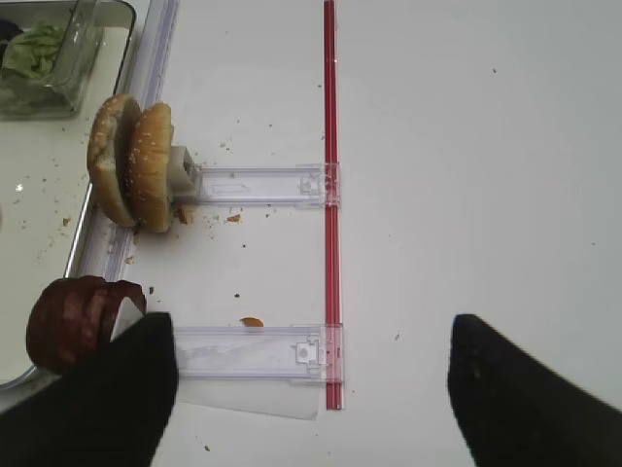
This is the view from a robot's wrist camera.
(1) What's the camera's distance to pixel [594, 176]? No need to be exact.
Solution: 39 cm
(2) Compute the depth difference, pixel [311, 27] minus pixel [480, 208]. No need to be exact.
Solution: 10 cm
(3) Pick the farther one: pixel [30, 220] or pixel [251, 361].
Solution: pixel [30, 220]
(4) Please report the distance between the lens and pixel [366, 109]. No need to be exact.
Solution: 43 cm
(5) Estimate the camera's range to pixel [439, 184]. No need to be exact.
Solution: 39 cm
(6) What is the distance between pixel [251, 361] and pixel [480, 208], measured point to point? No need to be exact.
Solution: 21 cm
